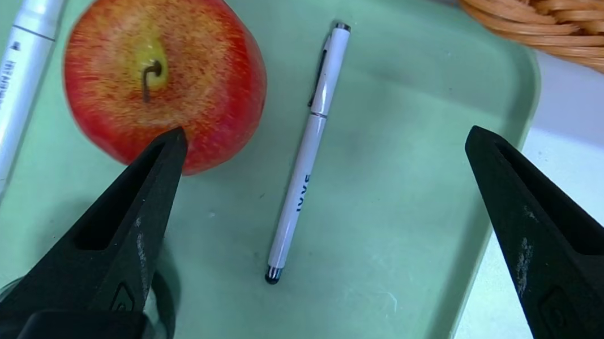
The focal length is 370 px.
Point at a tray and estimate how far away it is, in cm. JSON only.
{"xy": [392, 233], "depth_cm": 20.5}
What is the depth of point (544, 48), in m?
0.17
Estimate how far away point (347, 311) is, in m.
0.21
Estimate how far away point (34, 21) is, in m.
0.19
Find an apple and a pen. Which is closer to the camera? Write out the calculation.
Apple: pixel (166, 68), depth ≈ 13.4 cm
Pen: pixel (337, 40), depth ≈ 19.5 cm
Depths: 13.4 < 19.5
Answer: apple
